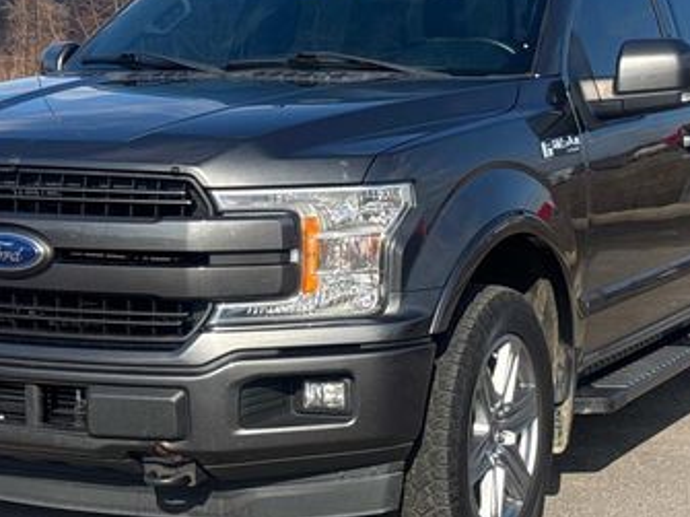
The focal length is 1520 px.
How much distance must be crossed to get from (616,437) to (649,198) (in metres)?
1.24

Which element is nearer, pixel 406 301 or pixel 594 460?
pixel 406 301

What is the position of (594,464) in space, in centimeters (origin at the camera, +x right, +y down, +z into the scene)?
(97, 80, 594)

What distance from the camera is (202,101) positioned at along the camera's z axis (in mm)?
4520

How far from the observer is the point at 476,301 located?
4407 millimetres

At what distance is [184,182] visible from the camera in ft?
12.9

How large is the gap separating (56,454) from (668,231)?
2748 mm

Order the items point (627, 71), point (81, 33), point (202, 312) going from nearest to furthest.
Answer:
point (202, 312), point (627, 71), point (81, 33)

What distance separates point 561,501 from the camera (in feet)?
17.8

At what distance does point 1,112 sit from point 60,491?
1164 mm

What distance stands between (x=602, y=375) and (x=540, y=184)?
1266 mm

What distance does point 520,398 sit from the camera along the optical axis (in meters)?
4.70

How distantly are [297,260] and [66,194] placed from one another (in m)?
0.64

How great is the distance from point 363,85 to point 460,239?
787 millimetres

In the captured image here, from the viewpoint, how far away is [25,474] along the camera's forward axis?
4250 mm

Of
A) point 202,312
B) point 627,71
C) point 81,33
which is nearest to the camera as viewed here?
point 202,312

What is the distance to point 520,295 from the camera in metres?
4.62

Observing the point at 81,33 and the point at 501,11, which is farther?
the point at 81,33

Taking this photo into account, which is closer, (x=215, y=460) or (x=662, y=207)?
(x=215, y=460)

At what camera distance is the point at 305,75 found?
504 cm

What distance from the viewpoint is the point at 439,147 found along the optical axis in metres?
4.28

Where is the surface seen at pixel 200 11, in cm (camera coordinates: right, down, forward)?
(-55, -95, 581)

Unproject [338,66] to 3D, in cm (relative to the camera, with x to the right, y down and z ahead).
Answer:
(-2, -65, 513)
